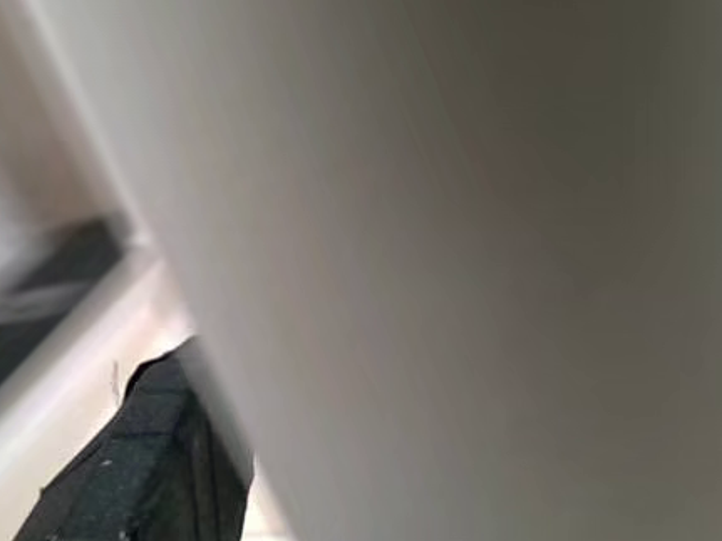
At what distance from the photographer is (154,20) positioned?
6.2cm

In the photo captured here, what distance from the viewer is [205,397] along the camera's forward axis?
0.074 m

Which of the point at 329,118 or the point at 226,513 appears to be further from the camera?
the point at 226,513

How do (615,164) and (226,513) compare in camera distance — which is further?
(226,513)

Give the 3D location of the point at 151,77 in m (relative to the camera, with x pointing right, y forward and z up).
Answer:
(-0.020, 0.067, 0.019)

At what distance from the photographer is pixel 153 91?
68 millimetres

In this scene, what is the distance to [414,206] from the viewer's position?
0.054 meters

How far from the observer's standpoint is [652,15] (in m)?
0.047

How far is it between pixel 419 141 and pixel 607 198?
1.5 centimetres

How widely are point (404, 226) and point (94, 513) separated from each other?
38mm

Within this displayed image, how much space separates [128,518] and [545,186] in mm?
46

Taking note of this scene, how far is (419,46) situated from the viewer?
1.99 inches

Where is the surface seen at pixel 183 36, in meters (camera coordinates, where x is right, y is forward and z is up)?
(-0.015, 0.061, 0.021)

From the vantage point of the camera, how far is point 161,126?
0.070 meters

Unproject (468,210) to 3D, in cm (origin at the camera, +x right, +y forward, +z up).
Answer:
(0.9, 5.3, 0.5)

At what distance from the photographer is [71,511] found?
64mm

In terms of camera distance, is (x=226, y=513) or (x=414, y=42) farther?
(x=226, y=513)

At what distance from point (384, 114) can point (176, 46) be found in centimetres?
2.2

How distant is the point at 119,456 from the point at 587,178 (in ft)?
0.169

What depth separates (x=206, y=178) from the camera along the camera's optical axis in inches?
2.75
